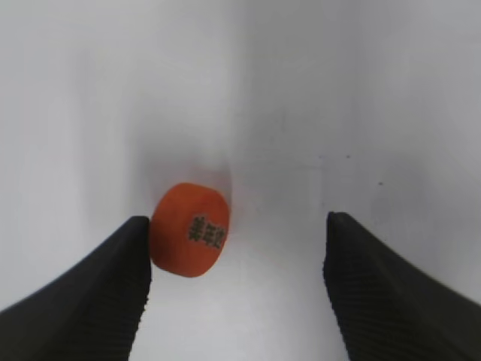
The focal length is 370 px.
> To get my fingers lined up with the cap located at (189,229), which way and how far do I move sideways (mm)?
left by 15
